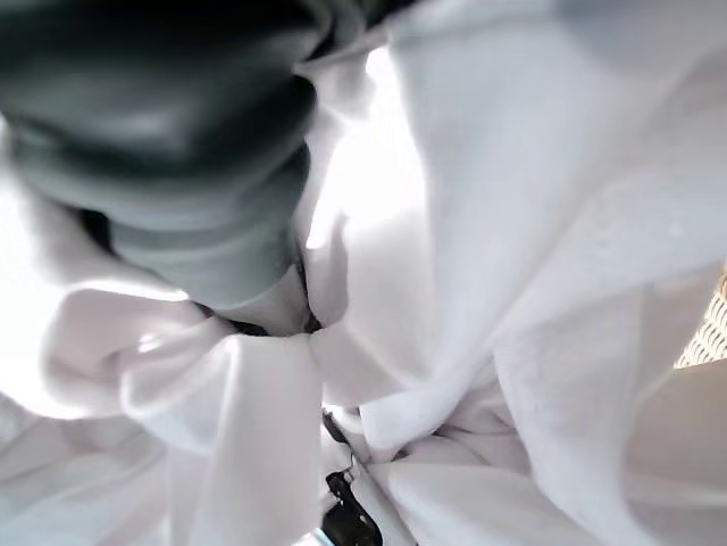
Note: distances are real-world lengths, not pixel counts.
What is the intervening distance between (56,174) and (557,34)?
9.7cm

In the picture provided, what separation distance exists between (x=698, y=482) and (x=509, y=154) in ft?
0.354

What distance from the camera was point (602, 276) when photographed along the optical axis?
0.089 metres

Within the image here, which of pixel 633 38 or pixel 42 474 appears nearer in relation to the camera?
pixel 633 38

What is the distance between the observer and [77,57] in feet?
0.172

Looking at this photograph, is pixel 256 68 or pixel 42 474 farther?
pixel 42 474

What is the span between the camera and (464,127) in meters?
0.072

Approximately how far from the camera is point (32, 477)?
11.6 cm

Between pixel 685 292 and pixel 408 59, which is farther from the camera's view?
pixel 685 292

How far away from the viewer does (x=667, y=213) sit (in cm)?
8.3

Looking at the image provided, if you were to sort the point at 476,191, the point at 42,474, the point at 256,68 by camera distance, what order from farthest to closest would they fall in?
the point at 42,474
the point at 476,191
the point at 256,68

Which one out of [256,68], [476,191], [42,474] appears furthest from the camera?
[42,474]

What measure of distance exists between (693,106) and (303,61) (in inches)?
3.19

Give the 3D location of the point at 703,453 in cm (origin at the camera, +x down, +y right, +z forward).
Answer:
(4.8, 10.5, 10.4)

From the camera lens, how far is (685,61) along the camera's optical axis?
2.73 inches

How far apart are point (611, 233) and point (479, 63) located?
5.2cm

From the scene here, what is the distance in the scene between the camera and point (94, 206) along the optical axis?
77 mm

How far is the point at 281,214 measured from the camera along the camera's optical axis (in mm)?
84

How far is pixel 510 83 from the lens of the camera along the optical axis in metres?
0.068

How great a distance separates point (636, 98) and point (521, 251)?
37mm

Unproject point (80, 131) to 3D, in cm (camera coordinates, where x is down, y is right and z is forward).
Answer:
(-2.8, -4.7, 6.3)

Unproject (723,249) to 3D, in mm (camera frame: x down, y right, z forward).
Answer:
(-10, 91, 86)

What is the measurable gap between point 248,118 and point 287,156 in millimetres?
13
